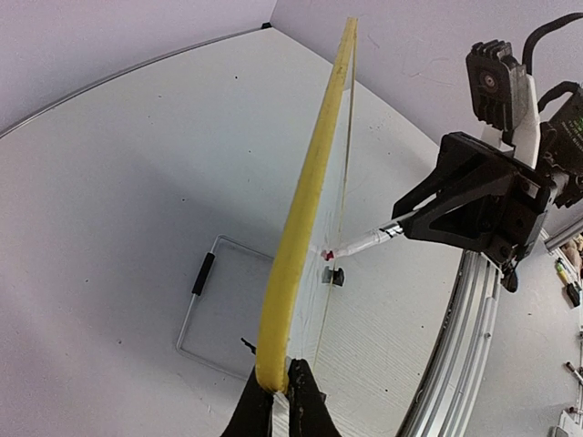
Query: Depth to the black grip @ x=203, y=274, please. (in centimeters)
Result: 35.0
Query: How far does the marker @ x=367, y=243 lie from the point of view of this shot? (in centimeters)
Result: 17.6
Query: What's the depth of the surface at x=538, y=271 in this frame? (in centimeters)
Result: 60.2
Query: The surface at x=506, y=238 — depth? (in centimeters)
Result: 18.7
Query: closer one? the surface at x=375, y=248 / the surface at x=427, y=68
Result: surface at x=375, y=248
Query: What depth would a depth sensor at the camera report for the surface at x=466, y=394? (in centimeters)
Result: 35.6
